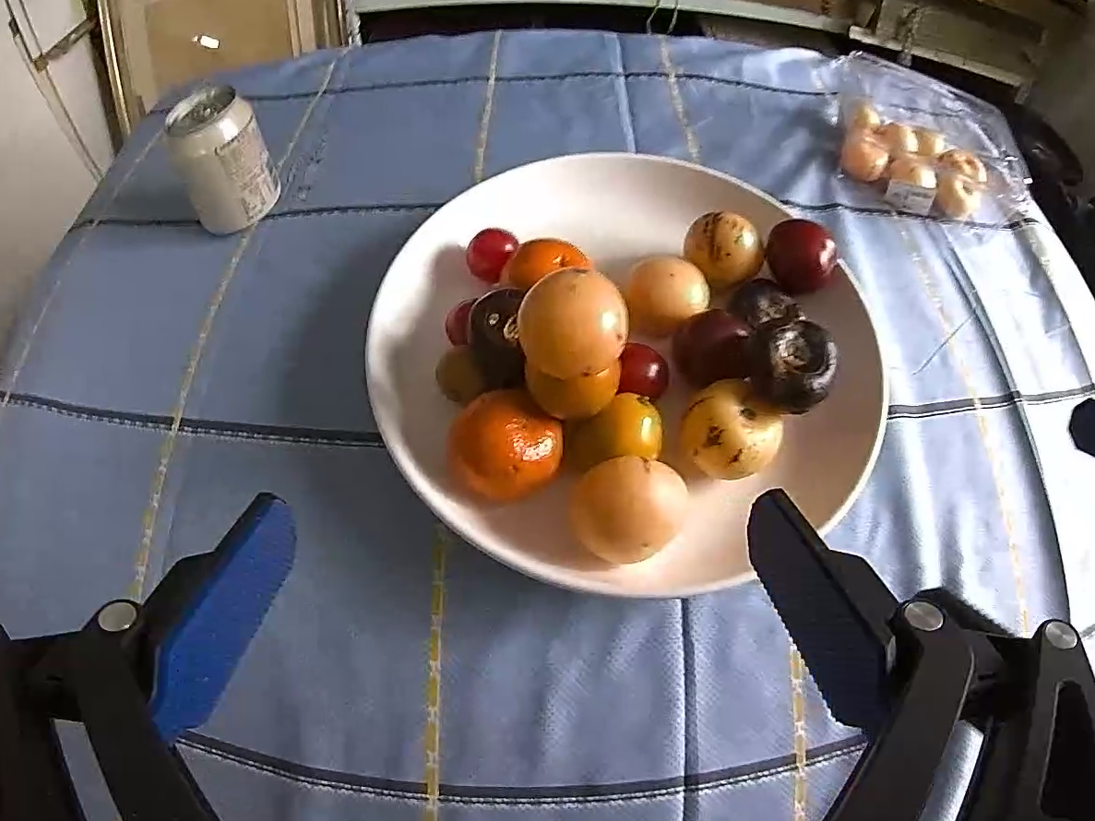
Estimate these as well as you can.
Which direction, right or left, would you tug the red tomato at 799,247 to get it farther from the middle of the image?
right

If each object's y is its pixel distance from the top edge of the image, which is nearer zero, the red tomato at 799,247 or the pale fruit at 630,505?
the red tomato

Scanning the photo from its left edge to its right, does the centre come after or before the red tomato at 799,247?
before

